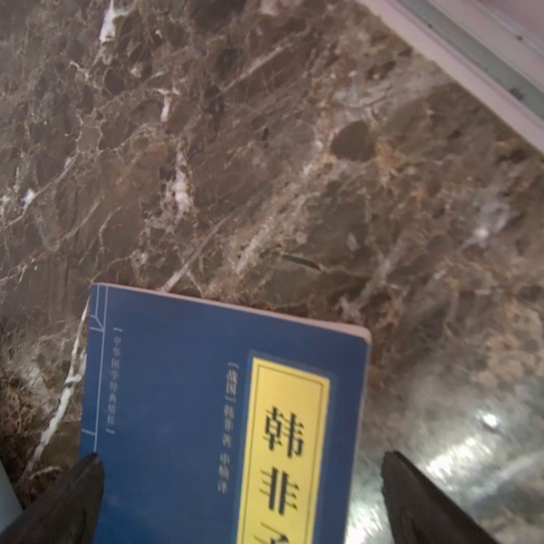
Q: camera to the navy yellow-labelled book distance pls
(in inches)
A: Approx. 5.1 inches
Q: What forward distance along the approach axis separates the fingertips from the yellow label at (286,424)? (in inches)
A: Approx. 0.7 inches
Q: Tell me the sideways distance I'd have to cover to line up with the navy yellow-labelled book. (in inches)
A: Left: 0.2 inches
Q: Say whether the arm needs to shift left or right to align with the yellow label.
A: Right
